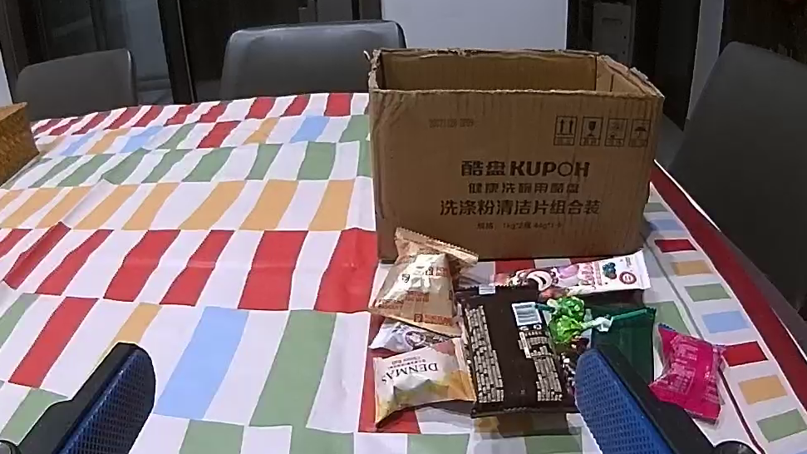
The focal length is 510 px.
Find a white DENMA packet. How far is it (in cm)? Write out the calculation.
Pixel: (421, 386)
Edges: (373, 391), (466, 367)
Span in pixels = √((466 - 373)² + (391 - 367)²) = 96 px
True span ≈ 5.8 cm
Depth = focal length · true span / span in pixels = 510 · 5.8 / 96 = 30.8 cm
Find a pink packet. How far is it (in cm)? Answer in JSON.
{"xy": [691, 373], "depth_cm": 25.8}
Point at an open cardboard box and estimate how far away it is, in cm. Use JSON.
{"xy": [517, 157], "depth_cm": 37.3}
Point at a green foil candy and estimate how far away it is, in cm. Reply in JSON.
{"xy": [567, 319], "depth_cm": 32.1}
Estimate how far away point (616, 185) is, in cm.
37.7
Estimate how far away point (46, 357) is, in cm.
33.5
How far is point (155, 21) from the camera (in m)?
1.700
